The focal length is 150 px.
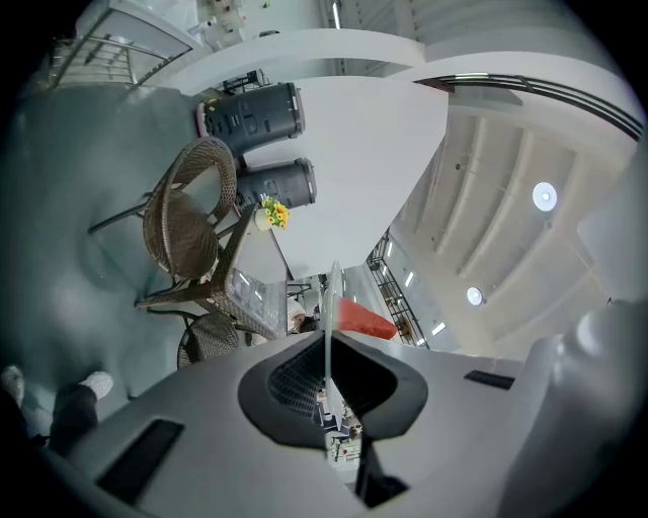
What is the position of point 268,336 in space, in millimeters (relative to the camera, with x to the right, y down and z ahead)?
(-273, 383, 661)

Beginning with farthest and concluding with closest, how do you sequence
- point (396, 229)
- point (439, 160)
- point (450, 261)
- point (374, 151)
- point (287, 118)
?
point (396, 229) → point (450, 261) → point (439, 160) → point (374, 151) → point (287, 118)

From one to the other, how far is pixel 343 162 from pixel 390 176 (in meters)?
0.898

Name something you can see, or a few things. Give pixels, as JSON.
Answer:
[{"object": "watermelon slice", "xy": [363, 319]}]

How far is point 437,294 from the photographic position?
5.152 m

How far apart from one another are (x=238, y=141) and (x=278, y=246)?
2.184 meters

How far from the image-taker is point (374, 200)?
8.934 ft

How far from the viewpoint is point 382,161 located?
219.5cm

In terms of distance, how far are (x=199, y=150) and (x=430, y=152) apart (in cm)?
327.1

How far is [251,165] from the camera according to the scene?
6.353 feet

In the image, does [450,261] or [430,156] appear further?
[450,261]

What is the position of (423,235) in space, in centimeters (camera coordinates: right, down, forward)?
(454.3, -101.7, 633.5)

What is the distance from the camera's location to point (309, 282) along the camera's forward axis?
3.153 m

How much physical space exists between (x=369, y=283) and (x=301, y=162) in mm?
4722

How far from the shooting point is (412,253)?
21.232ft

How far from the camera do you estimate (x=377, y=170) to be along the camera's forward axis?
7.556 feet

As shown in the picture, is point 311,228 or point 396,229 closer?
point 311,228

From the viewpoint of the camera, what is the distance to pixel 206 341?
0.492m
